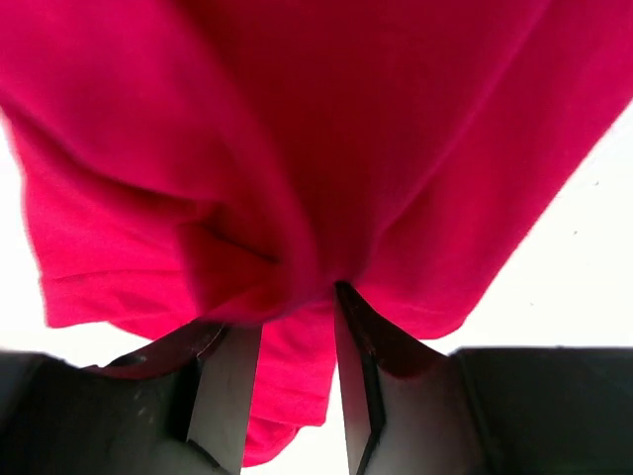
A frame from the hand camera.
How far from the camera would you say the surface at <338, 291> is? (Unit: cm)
13.0
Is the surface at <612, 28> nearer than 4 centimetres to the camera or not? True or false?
False.
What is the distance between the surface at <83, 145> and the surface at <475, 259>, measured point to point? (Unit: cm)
12.9
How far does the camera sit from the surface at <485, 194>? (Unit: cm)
12.0
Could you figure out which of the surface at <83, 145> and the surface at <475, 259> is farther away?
surface at <475, 259>
